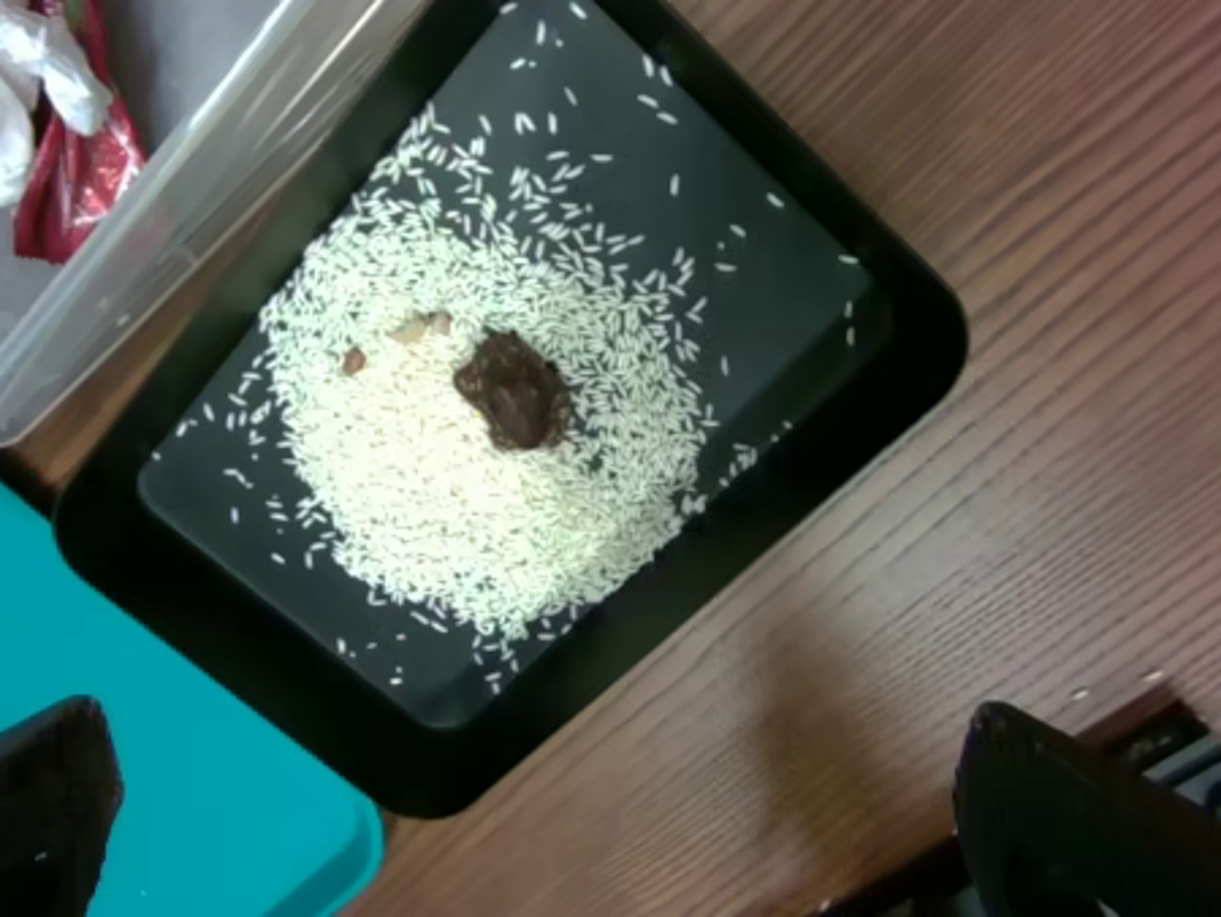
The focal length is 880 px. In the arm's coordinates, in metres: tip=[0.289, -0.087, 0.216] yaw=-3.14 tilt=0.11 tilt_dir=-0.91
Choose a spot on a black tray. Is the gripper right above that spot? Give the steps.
Black tray: pixel (421, 742)
Going straight down, the gripper lands at: (579, 310)
Offset right in the picture ~ -0.061 m
Offset up in the picture ~ -0.182 m
Picture right, in the arm's axes = (cos(yaw), sin(yaw)) = (cos(-3.14), sin(-3.14)) = (-1.000, -0.002)
Picture up, in the arm's axes = (-sin(yaw), cos(yaw)) = (0.002, -1.000)
Move = offset right * picture right + offset up * picture up = -0.061 * (-1.000, -0.002) + (-0.182) * (0.002, -1.000) = (0.061, 0.182) m
New position = tip + move = (0.289, -0.087) + (0.061, 0.182) = (0.350, 0.095) m
Length of the move = sqrt(0.061**2 + 0.182**2) = 0.192 m
Lined up (within 0.02 m)? 0.192 >= 0.02, so no
